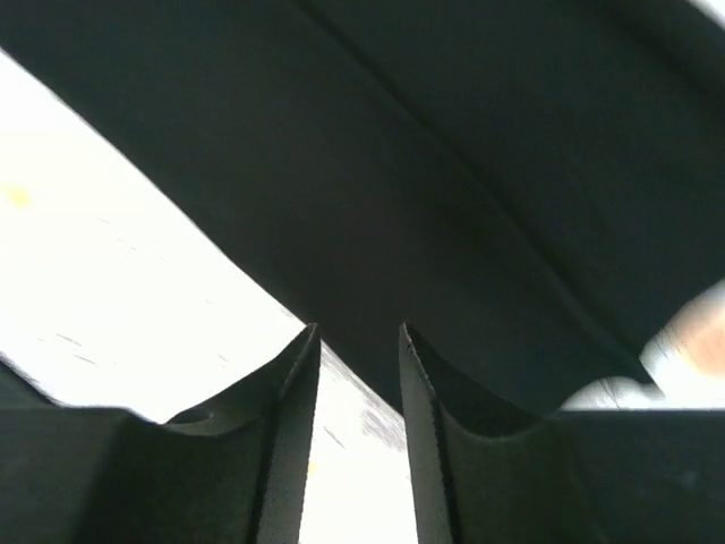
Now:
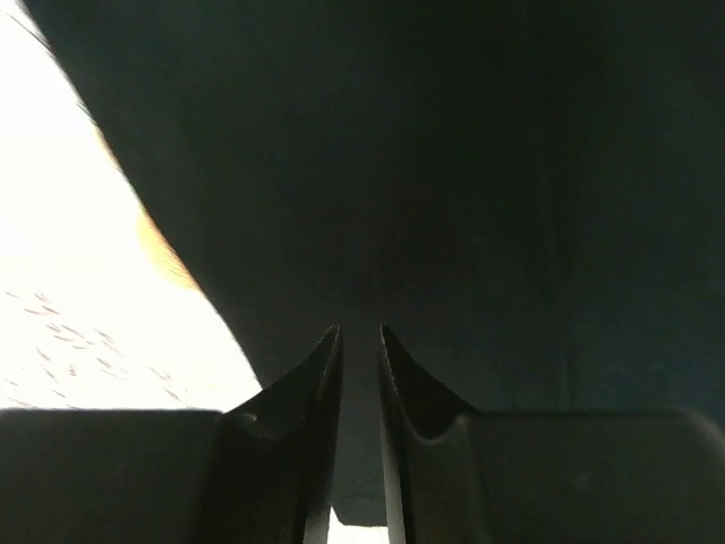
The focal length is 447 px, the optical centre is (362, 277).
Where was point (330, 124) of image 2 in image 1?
[317, 30]
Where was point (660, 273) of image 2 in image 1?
[555, 103]
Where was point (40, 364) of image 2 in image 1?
[99, 292]
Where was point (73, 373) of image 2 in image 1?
[125, 297]
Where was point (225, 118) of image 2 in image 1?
[251, 38]
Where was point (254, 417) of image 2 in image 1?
on the gripper
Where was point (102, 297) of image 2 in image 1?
[157, 206]
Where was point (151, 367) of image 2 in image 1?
[189, 274]
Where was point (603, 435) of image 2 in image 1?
on the gripper
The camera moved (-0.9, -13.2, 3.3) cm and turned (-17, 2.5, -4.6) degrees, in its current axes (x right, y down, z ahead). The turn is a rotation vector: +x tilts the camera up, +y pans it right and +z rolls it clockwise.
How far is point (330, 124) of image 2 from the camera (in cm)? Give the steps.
Match in image 1: (317, 30)
Lens distortion: small
Corrected for the turn = (317, 30) rotated by (17, -2.5, 4.6) degrees = (314, -192)
Parallax in y = -192 - 124 = -316 px
Pixels from centre = -192 - 277 = -469 px
Depth = (focal length * move down - pixels from centre * move ahead) / parallax = (447 * (-13.2) - (-469) * 3.3) / (-316) = (-5900.4 - (-1547.7)) / (-316) = -4352.7 / (-316) = 13.8 cm
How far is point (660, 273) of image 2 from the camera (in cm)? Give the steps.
Match in image 1: (555, 103)
Lens distortion: small
Corrected for the turn = (555, 103) rotated by (17, -2.5, 4.6) degrees = (585, -50)
Parallax in y = -50 - 273 = -323 px
Pixels from centre = -50 - 277 = -327 px
Depth = (focal length * move down - pixels from centre * move ahead) / parallax = (447 * (-13.2) - (-327) * 3.3) / (-323) = (-5900.4 - (-1079.1)) / (-323) = -4821.3 / (-323) = 14.9 cm
